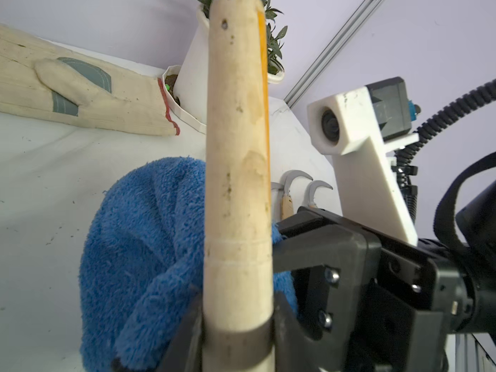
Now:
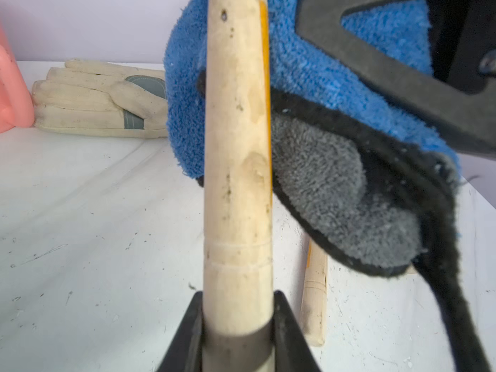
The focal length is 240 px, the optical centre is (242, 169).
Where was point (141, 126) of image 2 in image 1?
[74, 112]
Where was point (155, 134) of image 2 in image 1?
[91, 123]
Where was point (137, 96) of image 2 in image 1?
[72, 80]
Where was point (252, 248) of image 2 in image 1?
moved
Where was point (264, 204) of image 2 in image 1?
moved
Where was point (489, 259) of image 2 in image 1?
hidden
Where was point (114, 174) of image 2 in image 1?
[35, 160]
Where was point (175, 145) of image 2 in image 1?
moved
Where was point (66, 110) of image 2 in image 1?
out of view
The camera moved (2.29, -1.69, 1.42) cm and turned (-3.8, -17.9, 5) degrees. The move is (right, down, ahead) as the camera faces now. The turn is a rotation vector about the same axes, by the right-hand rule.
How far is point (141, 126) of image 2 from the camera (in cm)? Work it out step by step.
Match in image 1: (74, 112)
Lens distortion: small
With the camera's turn undone = (74, 112) rotated by (3.8, 17.9, -5) degrees = (162, 115)
Shift in x = 162 - 141 = 21 px
Pixels from centre = 162 - 242 = -80 px
Depth = (focal length × move right - pixels from centre × move ahead) / shift = (240 × 2.29 - (-80) × 1.42) / 21 = (549.6 - (-113.6)) / 21 = 663.2 / 21 = 31.6 cm
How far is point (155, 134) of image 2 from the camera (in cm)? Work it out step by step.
Match in image 1: (91, 123)
Lens distortion: small
With the camera's turn undone = (91, 123) rotated by (3.8, 17.9, -5) degrees = (176, 122)
Shift in x = 176 - 155 = 21 px
Pixels from centre = 176 - 242 = -66 px
Depth = (focal length × move right - pixels from centre × move ahead) / shift = (240 × 2.29 - (-66) × 1.42) / 21 = (549.6 - (-93.72)) / 21 = 643.32 / 21 = 30.6 cm
